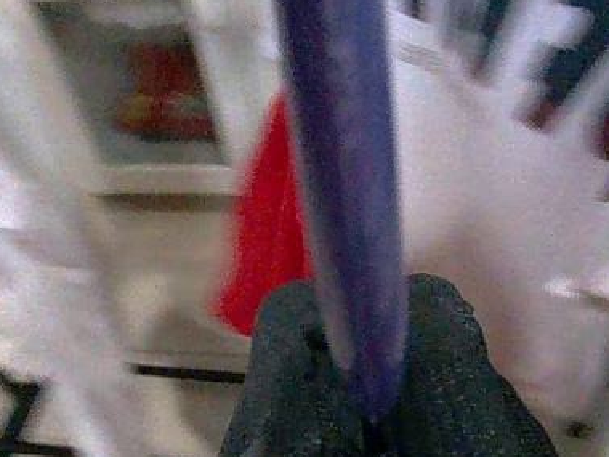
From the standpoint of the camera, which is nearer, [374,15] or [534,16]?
[374,15]

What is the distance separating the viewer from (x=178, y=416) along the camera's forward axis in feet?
2.784

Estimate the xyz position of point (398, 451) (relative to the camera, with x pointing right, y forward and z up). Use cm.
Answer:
(0.9, 6.1, -2.2)

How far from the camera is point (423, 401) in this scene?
0.064 m

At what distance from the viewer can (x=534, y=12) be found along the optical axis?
0.311m

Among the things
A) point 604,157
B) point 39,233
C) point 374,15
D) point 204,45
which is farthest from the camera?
point 204,45

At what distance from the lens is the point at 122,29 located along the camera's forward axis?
982 mm

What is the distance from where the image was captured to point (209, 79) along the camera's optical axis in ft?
2.913

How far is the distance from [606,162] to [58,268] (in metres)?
0.359

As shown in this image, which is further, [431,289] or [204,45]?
[204,45]

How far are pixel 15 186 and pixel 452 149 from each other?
275 millimetres

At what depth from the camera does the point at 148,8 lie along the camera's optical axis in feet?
3.060

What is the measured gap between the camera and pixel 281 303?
8.3cm

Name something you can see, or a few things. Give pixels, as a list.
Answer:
- purple hanger (329, 127)

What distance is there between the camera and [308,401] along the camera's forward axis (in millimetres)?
64

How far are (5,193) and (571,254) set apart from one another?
1.095 ft

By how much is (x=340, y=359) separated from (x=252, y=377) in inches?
0.45

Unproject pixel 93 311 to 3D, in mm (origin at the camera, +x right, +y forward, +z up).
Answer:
(-167, 519, -67)
